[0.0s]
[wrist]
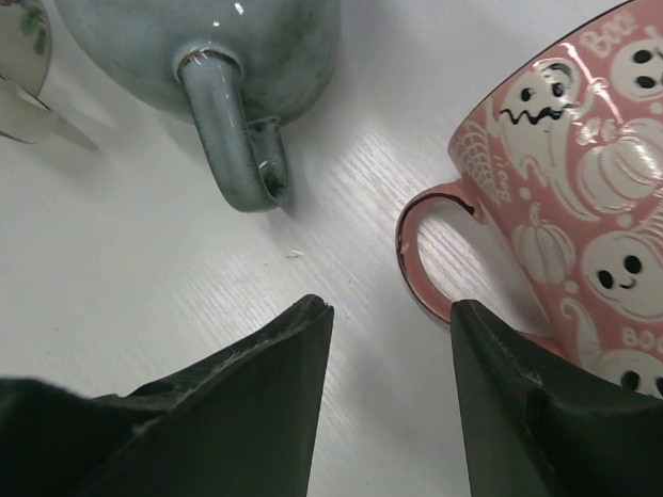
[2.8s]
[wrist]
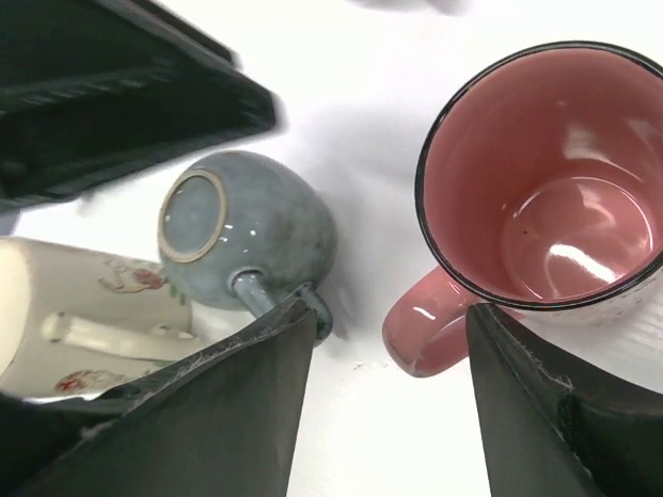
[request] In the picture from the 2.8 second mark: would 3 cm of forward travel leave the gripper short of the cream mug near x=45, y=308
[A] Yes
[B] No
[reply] A
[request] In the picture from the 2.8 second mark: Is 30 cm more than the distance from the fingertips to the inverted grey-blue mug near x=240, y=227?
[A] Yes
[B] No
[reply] A
